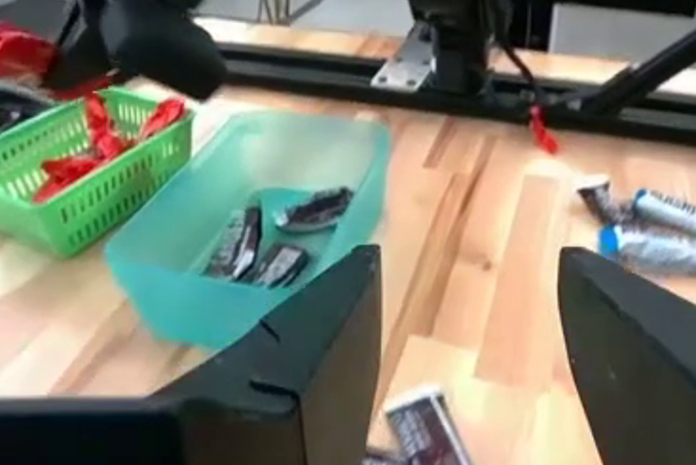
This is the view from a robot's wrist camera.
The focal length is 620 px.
1. Checking alignment with the basket at (42, 226): does the arm go left or right?
[a] right
[b] left
b
2. In this picture, how far from the camera is the basket at (42, 226)?
[a] 11.2 inches
[b] 15.9 inches
b
